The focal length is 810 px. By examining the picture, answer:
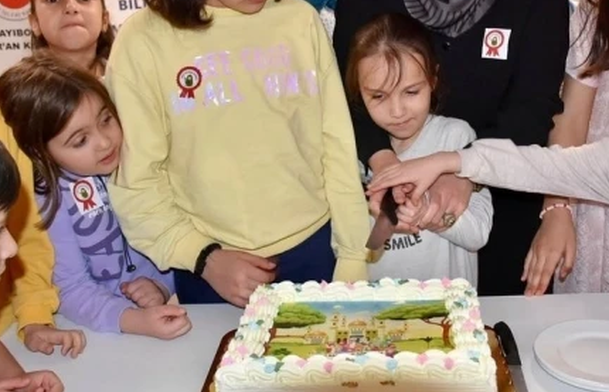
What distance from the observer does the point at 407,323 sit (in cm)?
145

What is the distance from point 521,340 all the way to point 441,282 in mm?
189

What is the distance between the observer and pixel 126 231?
6.08 ft

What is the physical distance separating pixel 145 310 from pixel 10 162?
57 cm

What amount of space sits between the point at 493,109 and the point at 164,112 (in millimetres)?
839

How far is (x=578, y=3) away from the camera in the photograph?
2159mm

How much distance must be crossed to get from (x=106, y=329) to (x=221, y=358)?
37cm

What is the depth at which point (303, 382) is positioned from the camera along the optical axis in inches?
50.7

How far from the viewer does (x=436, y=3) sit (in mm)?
2015

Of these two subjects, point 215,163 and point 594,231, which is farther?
point 594,231

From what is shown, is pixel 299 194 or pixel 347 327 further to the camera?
pixel 299 194

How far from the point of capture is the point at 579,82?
210 cm

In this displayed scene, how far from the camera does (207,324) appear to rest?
1716 mm

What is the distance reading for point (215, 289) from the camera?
1788mm

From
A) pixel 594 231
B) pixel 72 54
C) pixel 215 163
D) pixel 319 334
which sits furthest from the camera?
pixel 72 54

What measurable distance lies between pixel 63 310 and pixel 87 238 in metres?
0.19

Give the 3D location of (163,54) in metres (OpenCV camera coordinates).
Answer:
(-0.31, -0.31, 1.80)

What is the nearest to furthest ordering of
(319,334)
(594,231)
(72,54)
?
(319,334), (594,231), (72,54)

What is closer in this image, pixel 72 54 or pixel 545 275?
pixel 545 275

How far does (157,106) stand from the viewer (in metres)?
1.80

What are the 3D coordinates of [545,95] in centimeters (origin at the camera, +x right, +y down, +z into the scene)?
(61, -25, 202)

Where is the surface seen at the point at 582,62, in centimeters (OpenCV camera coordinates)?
(73, -35, 208)

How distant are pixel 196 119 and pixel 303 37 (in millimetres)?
311
